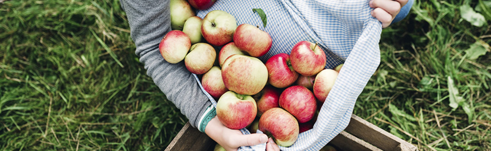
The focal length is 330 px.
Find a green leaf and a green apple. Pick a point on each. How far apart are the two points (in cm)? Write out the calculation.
Green leaf: at (453, 95), depth ≈ 80.1 cm
Green apple: at (236, 110), depth ≈ 51.4 cm
Gap in the image plane ≈ 52.3 cm
Depth gap = 80.1 − 51.4 = 28.7 cm
Distance = √(gap in the image plane² + depth gap²) = √(52.3² + 28.7²) = 59.7 cm
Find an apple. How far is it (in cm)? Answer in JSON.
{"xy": [244, 74], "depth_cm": 51.5}
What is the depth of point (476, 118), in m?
0.786
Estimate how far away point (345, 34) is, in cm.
56.2
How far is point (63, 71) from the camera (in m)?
0.885
